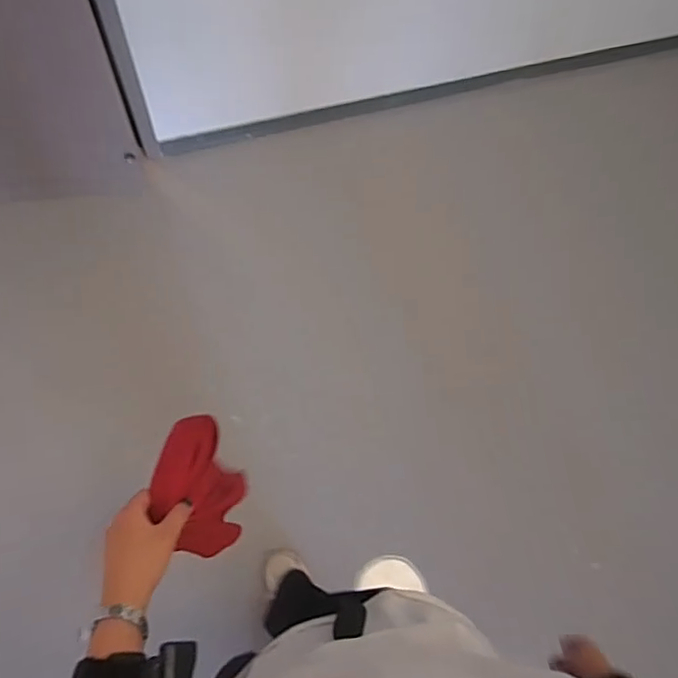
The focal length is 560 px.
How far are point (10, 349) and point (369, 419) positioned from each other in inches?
40.29

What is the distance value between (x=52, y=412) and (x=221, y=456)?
1.596ft

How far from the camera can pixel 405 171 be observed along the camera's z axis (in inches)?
57.65

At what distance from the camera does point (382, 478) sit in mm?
1520

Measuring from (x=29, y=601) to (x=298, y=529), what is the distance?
0.70m

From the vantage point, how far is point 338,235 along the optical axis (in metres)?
1.56

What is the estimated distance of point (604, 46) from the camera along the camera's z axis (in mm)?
2069

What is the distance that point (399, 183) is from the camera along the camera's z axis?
1.47 m

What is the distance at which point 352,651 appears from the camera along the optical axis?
458 mm

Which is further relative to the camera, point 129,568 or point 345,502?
point 345,502

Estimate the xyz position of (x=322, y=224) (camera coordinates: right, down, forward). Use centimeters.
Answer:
(-4.6, -32.3, 157.1)

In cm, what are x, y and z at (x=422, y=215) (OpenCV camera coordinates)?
(21.4, -31.7, 143.1)

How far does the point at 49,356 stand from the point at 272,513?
78.0 centimetres

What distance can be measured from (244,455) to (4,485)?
24.77 inches

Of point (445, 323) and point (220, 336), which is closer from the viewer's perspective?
point (445, 323)

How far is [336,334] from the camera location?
1580mm

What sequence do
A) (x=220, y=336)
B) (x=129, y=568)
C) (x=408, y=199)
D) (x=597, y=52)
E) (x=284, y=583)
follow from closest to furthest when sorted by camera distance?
1. (x=129, y=568)
2. (x=284, y=583)
3. (x=408, y=199)
4. (x=220, y=336)
5. (x=597, y=52)

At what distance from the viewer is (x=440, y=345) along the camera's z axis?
1.47 metres

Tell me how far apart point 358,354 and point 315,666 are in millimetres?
1128

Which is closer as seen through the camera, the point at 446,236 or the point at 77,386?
the point at 446,236

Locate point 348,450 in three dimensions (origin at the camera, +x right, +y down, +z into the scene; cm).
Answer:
(2.6, 31.4, 156.6)

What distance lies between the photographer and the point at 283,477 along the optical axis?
5.244ft

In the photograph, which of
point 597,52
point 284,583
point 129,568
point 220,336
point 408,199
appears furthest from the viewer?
point 597,52
